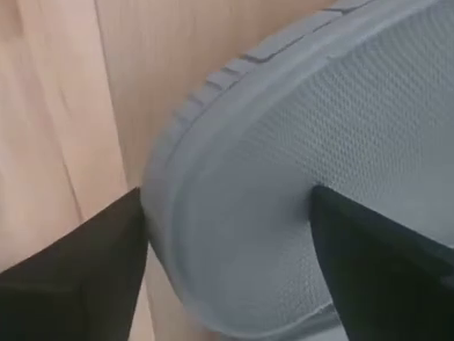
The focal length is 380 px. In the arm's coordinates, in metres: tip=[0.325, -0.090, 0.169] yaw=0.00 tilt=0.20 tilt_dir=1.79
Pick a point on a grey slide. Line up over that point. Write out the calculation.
Grey slide: at (398, 102)
Where the gripper would land: (234, 199)
Error right in the picture ≈ 0.047 m
Error up in the picture ≈ 0.028 m
Picture right, in the arm's axes = (cos(yaw), sin(yaw)) = (cos(0.00), sin(0.00)) = (1.000, 0.000)
Picture up, in the arm's axes = (-sin(yaw), cos(yaw)) = (0.000, 1.000)
Move = error right × picture right + error up × picture up = 0.047 × (1.000, 0.000) + 0.028 × (0.000, 1.000) = (0.047, 0.028) m
Goal = tip + move = (0.325, -0.090) + (0.047, 0.028) = (0.372, -0.062) m
Length of the move = √(0.047² + 0.028²) = 0.055 m
Lined up before the move (within 0.02 m)? 0.055 ≥ 0.02, so no
